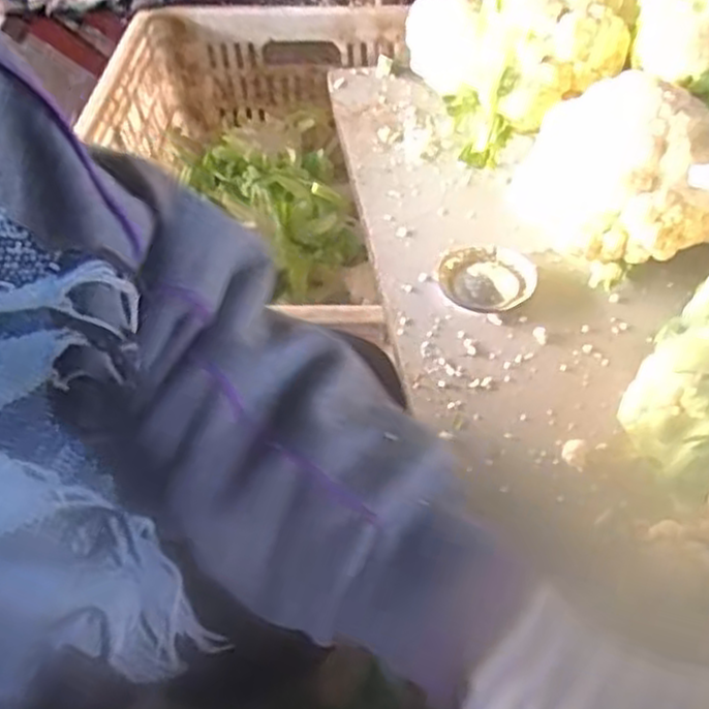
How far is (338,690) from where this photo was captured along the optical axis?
0.60m

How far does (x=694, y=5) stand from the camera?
0.48m

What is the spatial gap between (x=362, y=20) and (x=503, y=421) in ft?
2.07

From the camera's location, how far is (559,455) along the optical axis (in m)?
0.44

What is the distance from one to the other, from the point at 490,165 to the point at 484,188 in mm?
24

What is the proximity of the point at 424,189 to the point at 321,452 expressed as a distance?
405 millimetres

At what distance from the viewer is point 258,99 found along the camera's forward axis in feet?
3.24

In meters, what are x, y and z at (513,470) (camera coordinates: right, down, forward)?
(0.091, 0.066, 0.436)

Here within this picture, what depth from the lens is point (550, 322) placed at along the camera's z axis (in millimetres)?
508

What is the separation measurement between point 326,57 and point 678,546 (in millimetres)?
736

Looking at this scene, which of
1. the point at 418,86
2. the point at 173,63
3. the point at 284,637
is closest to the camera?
the point at 284,637

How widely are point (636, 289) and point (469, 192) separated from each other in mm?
160

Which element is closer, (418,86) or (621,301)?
(621,301)

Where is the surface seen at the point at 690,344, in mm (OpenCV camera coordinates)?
(163, -4, 368)

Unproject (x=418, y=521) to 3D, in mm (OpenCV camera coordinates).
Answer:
(22, 55, 256)

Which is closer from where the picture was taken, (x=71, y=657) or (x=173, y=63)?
(x=71, y=657)

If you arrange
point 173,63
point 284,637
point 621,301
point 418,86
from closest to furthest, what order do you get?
1. point 621,301
2. point 284,637
3. point 418,86
4. point 173,63

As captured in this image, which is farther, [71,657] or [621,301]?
[71,657]

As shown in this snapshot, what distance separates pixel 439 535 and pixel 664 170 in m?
0.32

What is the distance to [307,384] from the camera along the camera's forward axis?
0.28 m

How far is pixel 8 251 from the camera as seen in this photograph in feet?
0.50

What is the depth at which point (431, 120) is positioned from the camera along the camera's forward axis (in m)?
0.69

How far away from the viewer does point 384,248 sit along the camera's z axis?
1.890ft
